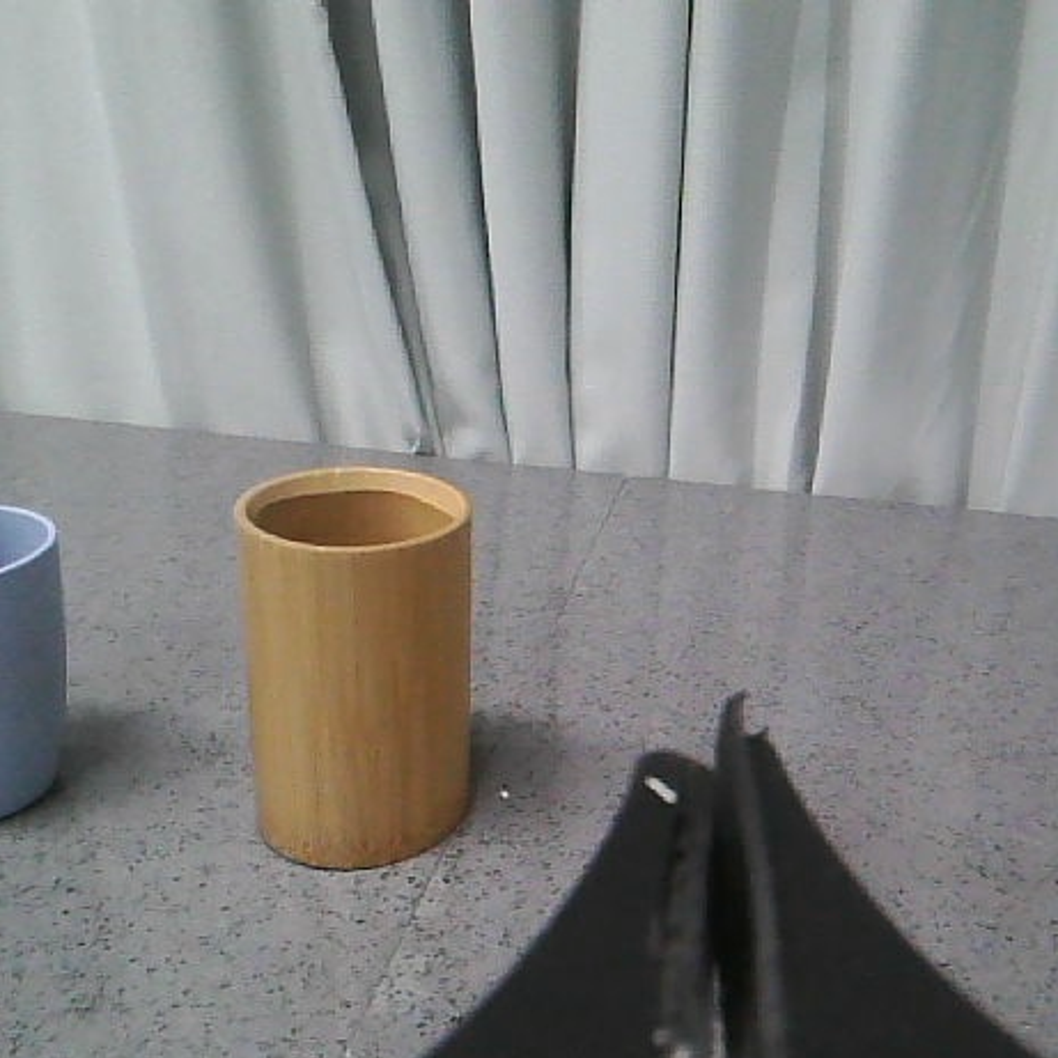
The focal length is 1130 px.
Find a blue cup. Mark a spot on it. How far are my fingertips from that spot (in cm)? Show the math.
Where the fingertips would meet: pixel (716, 834), depth ≈ 11.7 cm
Blue cup: pixel (14, 655), depth ≈ 41.0 cm
Forward = object depth - fingertip depth = 41.0 - 11.7 = 29.3 cm
Right of the fingertips ≈ -24.5 cm
Down from the fingertips ≈ 1.5 cm
Distance = sqrt(forward^2 + right^2 + down^2) = sqrt(29.3^2 + (-24.5)^2 + 1.5^2) = 38.2 cm
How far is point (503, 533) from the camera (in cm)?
72.5
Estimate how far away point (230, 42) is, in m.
0.763
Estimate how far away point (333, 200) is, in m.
0.798
